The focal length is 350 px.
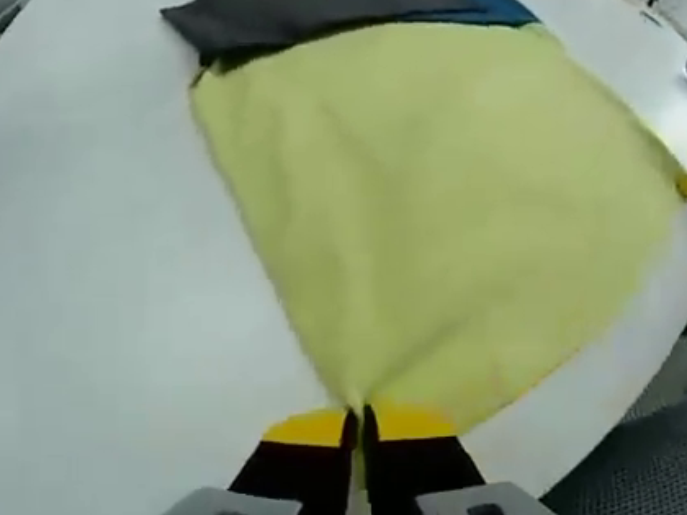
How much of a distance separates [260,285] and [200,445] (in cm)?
7.1

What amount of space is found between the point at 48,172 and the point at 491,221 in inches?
10.41

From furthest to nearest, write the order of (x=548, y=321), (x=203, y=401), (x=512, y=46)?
(x=512, y=46), (x=548, y=321), (x=203, y=401)

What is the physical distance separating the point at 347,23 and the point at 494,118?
137mm

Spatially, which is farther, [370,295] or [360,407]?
[370,295]

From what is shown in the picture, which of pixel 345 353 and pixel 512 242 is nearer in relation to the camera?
pixel 345 353

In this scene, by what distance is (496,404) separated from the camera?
0.410 feet

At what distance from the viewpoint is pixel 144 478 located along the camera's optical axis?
0.334 ft

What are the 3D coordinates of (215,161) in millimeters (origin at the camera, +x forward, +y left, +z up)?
(166, 66, 50)

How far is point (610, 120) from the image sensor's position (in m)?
0.218

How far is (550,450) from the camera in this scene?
117 millimetres

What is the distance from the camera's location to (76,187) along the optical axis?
6.09 inches

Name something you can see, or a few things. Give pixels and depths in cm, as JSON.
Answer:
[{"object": "yellow garment", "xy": [431, 172], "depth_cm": 16.8}, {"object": "folded dark grey garment", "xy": [283, 5], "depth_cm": 23.4}, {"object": "white round table", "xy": [54, 270], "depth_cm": 13.3}]

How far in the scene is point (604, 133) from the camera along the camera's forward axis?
207 millimetres

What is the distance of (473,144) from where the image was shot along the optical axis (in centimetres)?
17.9

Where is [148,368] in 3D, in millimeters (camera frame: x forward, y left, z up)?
(121, 80, -46)

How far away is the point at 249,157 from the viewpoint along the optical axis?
167 millimetres

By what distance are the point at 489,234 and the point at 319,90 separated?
12.7cm
